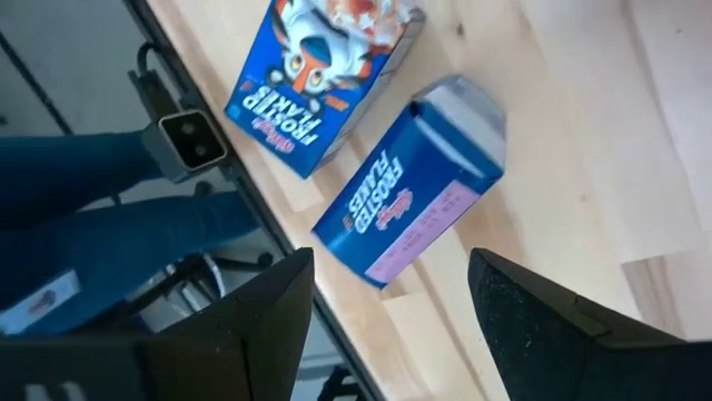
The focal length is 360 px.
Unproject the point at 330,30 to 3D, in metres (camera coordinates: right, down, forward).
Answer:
(-0.015, -0.094, 0.196)

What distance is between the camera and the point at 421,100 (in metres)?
0.118

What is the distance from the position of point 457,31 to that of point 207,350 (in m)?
0.216

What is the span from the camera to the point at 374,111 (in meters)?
0.246

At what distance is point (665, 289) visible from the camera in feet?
0.732

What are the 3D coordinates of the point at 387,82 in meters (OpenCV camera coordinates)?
(0.019, -0.076, 0.230)

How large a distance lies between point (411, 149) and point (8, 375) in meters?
0.101

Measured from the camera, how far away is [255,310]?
66 millimetres

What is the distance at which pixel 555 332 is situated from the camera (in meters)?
0.066

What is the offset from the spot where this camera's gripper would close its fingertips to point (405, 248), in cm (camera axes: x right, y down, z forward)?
(0.7, -0.1, 2.3)

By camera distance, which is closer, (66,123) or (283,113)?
(283,113)

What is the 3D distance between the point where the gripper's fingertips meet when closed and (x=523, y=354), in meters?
0.043

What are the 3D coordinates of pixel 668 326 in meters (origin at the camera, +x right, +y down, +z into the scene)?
(0.202, 0.081, 0.232)

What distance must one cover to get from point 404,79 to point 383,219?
13.5 cm

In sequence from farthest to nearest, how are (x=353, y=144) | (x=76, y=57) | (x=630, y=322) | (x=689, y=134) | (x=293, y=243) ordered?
(x=76, y=57) > (x=293, y=243) > (x=353, y=144) > (x=689, y=134) > (x=630, y=322)

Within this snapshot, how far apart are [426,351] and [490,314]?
248mm

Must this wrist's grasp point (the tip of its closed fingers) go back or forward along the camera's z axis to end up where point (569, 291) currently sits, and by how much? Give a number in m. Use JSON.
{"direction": "back", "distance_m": 0.033}

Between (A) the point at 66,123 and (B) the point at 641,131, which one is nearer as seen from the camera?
(B) the point at 641,131

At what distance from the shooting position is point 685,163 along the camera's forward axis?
0.194 metres

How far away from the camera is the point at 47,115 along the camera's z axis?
1594mm

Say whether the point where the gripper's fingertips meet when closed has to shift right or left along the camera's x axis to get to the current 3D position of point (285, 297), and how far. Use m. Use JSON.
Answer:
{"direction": "left", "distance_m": 0.026}

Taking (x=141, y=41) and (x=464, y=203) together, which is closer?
(x=464, y=203)

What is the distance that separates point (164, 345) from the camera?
3.7 centimetres

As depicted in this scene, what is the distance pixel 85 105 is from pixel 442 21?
176.6 cm

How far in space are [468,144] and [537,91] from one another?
0.412 ft

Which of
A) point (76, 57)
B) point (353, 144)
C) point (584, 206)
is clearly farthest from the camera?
point (76, 57)

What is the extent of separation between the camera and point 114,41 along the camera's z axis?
128.6cm
